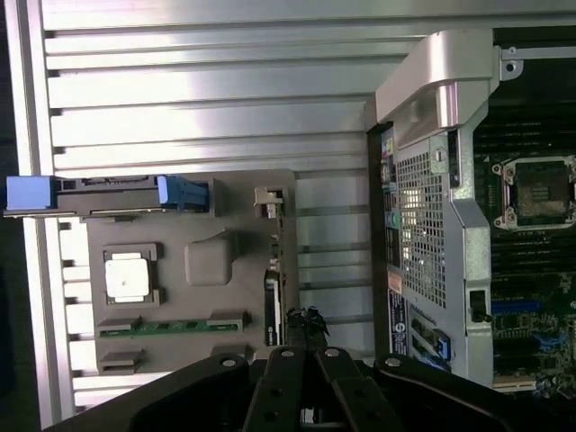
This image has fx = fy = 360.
Is the surface at 124,186 or is the surface at 408,250 the farther one from the camera?
a: the surface at 408,250
b: the surface at 124,186
Answer: a
Can you tell me whether the surface at 420,121 or the surface at 40,132 is closer to the camera?
a: the surface at 40,132
b: the surface at 420,121
Answer: b
Is the surface at 345,78 in excess of 78 centimetres from the lens?
a: No
b: Yes
Answer: a
Tell me the distance from the camera to the surface at 16,370.
a: 75.4 centimetres
b: 122.2 centimetres
Answer: b
For this image, determine the depth of the surface at 175,157.
a: 37.4 centimetres
b: 22.1 centimetres
c: 13.1 centimetres
Answer: a
